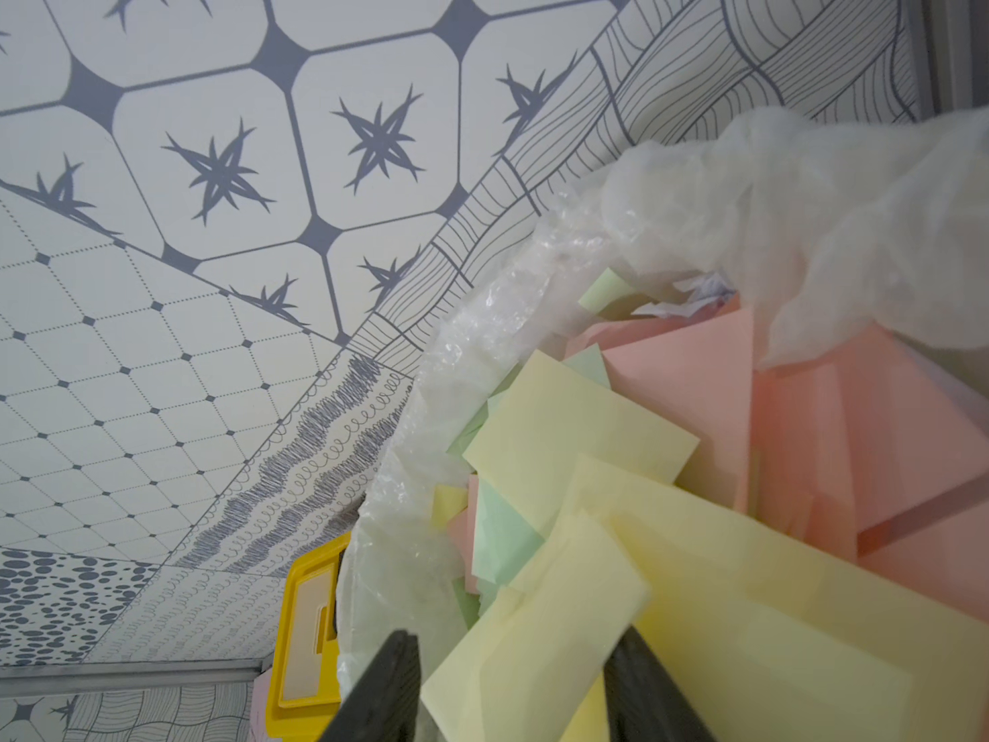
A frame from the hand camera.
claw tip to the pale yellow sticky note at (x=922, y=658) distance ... 8.0 centimeters.
